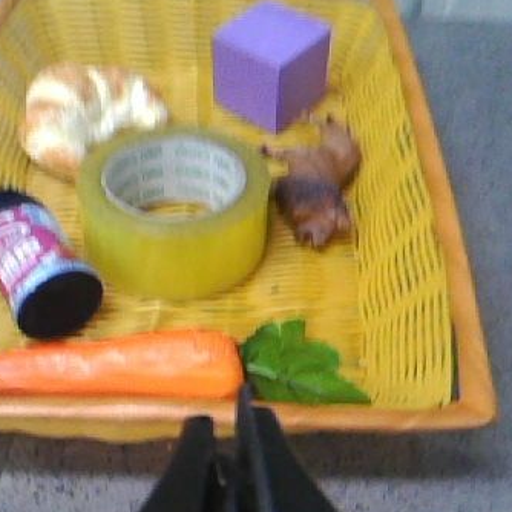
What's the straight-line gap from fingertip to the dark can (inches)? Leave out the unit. 11.5
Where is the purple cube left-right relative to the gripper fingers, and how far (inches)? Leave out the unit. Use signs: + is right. 1.2
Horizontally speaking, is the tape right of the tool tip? no
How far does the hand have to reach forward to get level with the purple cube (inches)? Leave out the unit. 16.6
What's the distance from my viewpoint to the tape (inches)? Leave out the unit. 18.4
